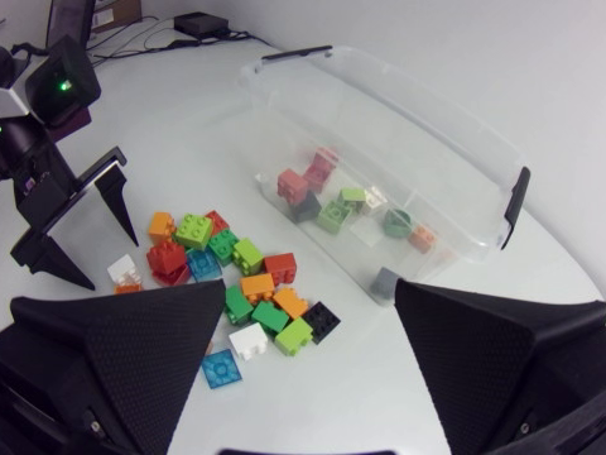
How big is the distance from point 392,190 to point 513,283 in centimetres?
33.2

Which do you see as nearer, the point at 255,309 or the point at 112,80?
the point at 255,309

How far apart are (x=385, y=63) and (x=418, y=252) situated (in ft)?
0.805

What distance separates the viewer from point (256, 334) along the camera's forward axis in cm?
24.9

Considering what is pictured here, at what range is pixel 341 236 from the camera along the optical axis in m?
0.293

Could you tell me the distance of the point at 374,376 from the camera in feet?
0.866

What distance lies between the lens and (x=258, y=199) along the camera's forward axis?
1.262 ft

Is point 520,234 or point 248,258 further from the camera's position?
point 520,234

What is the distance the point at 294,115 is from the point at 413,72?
0.451 m

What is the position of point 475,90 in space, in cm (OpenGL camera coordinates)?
(33.3, 26.3, -43.8)

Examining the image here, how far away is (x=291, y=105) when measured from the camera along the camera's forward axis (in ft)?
0.716

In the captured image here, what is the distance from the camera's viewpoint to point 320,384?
0.836 ft

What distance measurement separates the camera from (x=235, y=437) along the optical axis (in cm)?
21.2

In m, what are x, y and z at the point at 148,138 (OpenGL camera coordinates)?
(-0.274, 0.152, -0.436)

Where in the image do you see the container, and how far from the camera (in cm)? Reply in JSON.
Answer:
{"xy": [428, 151], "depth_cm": 32.4}

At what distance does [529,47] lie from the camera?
0.307 metres

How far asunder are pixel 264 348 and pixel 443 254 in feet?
0.585

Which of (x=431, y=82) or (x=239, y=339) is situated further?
(x=431, y=82)
